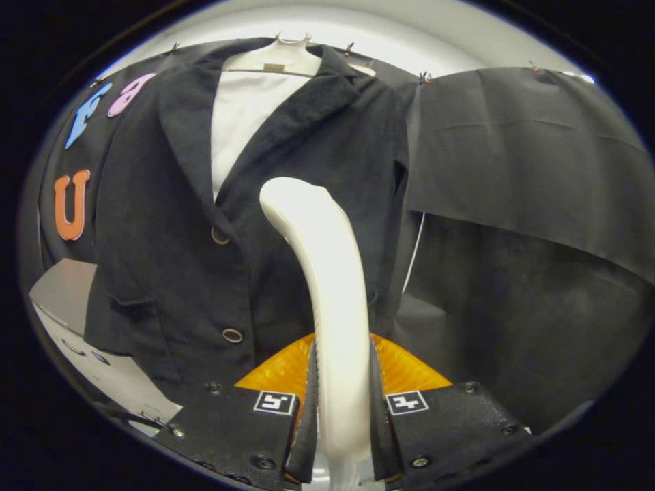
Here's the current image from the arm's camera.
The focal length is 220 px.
* **the white shirt at x=241, y=116 z distance from camera:** 18.0 centimeters
* **the white garment steamer at x=330, y=273-to-point at x=185, y=363 depth gap:** 6.8 centimeters
* **the white garment steamer at x=330, y=273 / the white shirt at x=241, y=116 distance:** 20.8 centimeters
